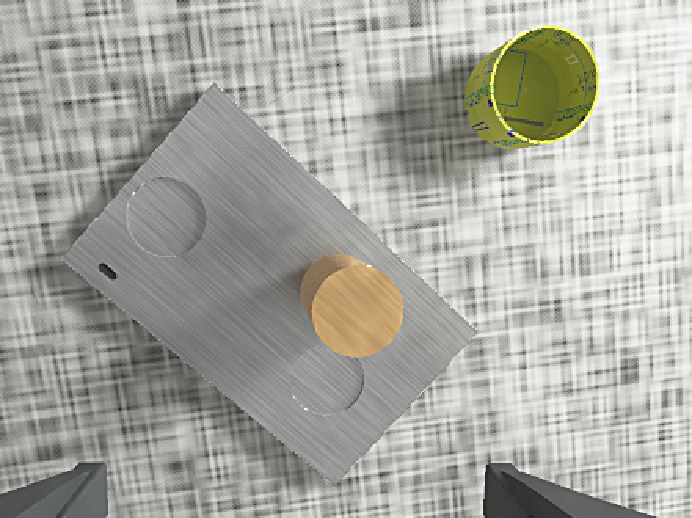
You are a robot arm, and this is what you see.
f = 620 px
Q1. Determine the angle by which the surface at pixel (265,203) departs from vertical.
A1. 90°

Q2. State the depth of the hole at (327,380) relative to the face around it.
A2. 0.3 centimeters

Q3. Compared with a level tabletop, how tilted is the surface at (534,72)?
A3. 0°

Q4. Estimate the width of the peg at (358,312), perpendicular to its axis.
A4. 4.4 centimeters

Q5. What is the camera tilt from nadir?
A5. 10°

